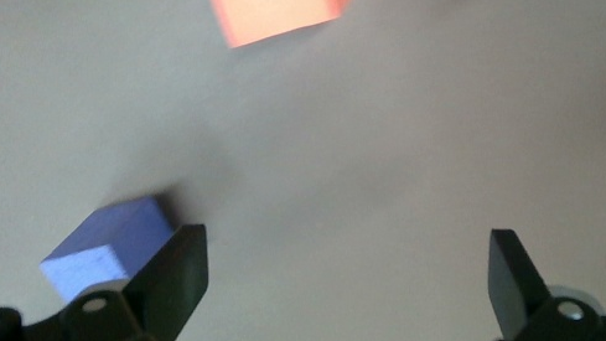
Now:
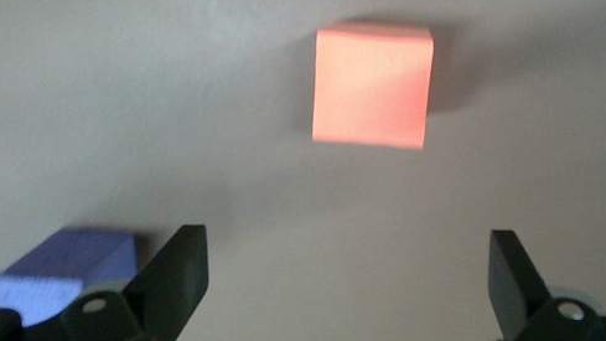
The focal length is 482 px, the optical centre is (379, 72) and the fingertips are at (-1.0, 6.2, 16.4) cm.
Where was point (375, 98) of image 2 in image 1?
out of view
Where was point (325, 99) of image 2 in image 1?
[231, 2]
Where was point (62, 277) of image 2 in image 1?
[92, 247]
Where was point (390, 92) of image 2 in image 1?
out of view
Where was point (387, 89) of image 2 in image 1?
out of view
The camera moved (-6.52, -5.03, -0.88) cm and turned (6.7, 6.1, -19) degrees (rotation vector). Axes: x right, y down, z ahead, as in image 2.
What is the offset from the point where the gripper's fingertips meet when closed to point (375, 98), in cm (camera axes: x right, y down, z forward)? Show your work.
Same point in image 1: out of view, so can't triangulate
Depth by eye ≈ 26.0 cm
Right of the camera = (x − centre x) × depth ÷ focal length = (375 − 379) × 26.0 ÷ 482 = -0.2 cm
Down from the camera = (y − centre y) × depth ÷ focal length = (98 − 72) × 26.0 ÷ 482 = 1.4 cm
From the fingertips = (right, down, depth) − fingertips = (-0.2, 1.4, 26.0) − (-1.0, 6.2, 16.4) = (0.8, -4.8, 9.6) cm
If I closed now, would that point be between the fingertips? no
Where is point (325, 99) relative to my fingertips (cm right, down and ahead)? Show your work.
Same point in image 1: (231, 2)
Lens distortion: small
Corrected for the turn = (231, 2) rotated by (-6.7, -6.1, 19) degrees = (199, 3)
Parallax in x = 199 − 325 = -126 px
Pixels from centre = 199 − 379 = -180 px
Depth = (focal length × move right − pixels from centre × move ahead) ÷ parallax = (482 × (-6.52) − (-180) × (-0.88)) ÷ (-126) = (-3142.64 − 158.4) ÷ (-126) = -3301.04 ÷ (-126) = 26.2 cm
Right of the camera = (x − centre x) × depth ÷ focal length = (325 − 379) × 26.2 ÷ 482 = -2.9 cm
Down from the camera = (y − centre y) × depth ÷ focal length = (99 − 72) × 26.2 ÷ 482 = 1.5 cm
From the fingertips = (right, down, depth) − fingertips = (-2.9, 1.5, 26.2) − (-1.0, 6.2, 16.4) = (-1.9, -4.7, 9.8) cm
If I closed now, would that point be between the fingertips? no
